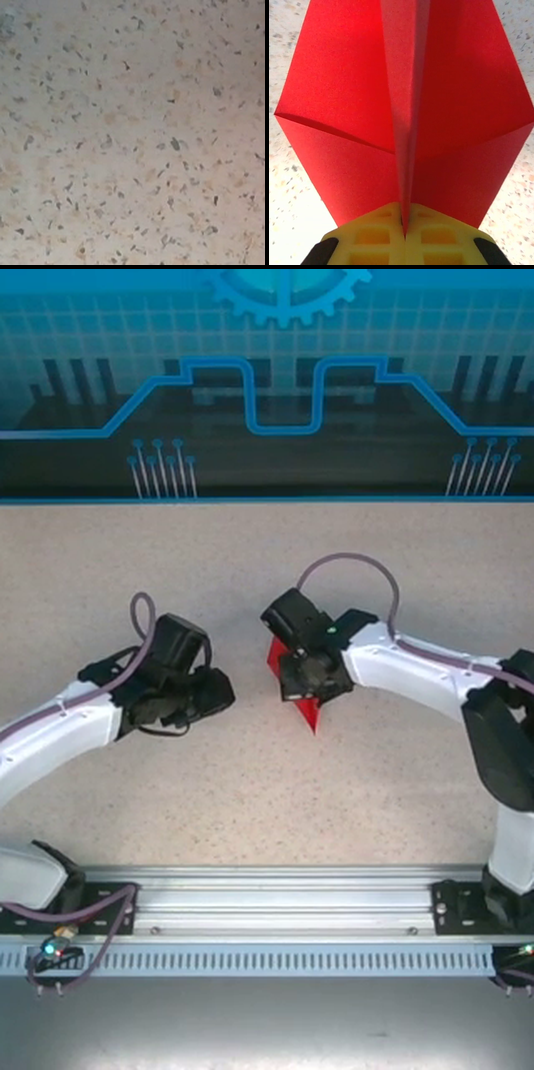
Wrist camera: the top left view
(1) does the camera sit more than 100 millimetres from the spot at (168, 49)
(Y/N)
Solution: Y
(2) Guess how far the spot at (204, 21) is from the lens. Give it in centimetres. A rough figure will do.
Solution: 19 centimetres or so.
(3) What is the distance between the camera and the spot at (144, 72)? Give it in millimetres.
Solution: The depth is 182 millimetres.
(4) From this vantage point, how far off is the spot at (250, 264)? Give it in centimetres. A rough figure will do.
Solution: The depth is 21 centimetres.
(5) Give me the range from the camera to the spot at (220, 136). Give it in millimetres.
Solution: Estimated at 197 millimetres.
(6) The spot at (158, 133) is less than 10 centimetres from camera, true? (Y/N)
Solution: N
